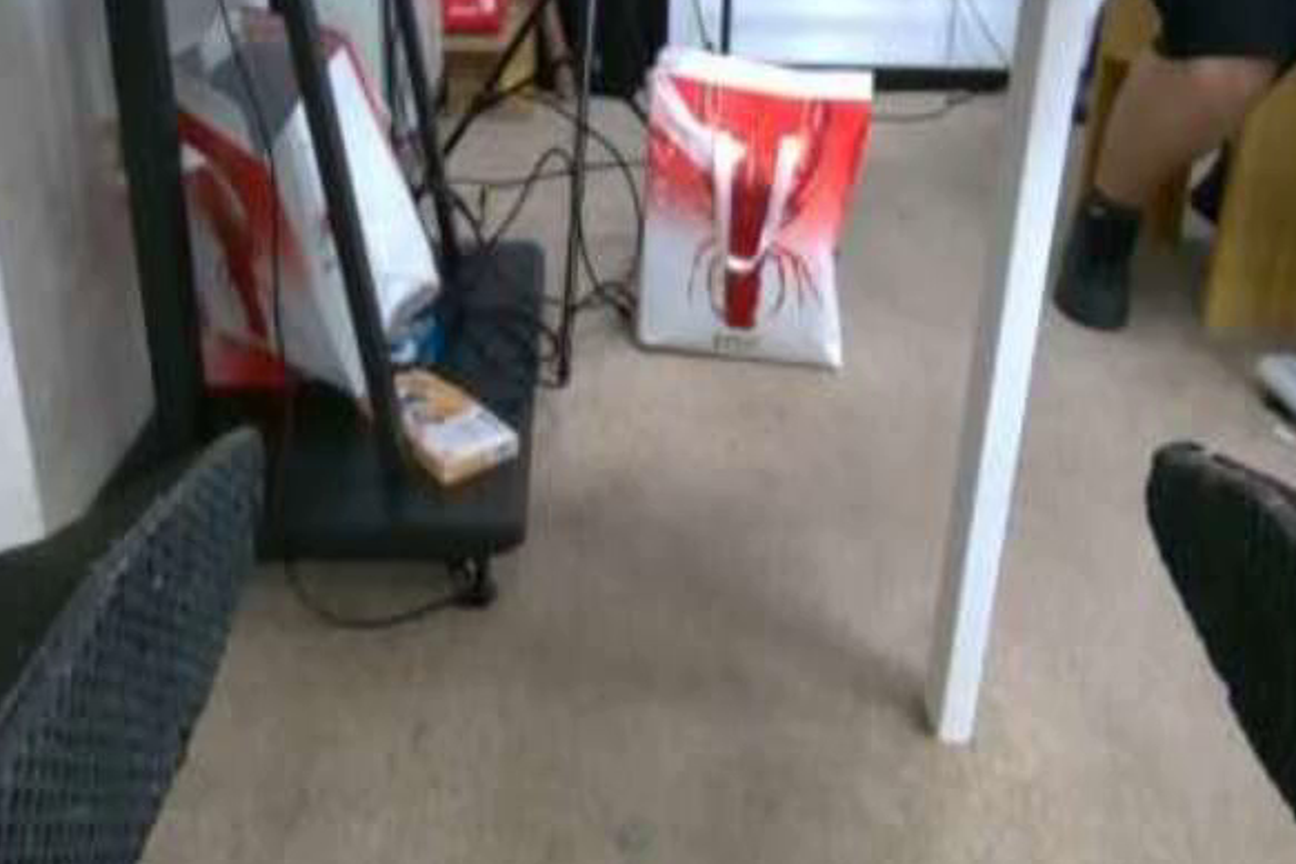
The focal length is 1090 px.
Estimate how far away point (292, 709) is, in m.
0.94
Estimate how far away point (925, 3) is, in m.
2.86
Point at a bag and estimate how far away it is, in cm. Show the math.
Location: (756, 145)
Edge pixels: (645, 196), (844, 218)
Span in pixels = √((844 - 645)² + (218 - 196)²) = 200 px
True span ≈ 26.8 cm
Depth = focal length · true span / span in pixels = 1090 · 26.8 / 200 = 146.1 cm
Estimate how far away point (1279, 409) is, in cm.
144.7
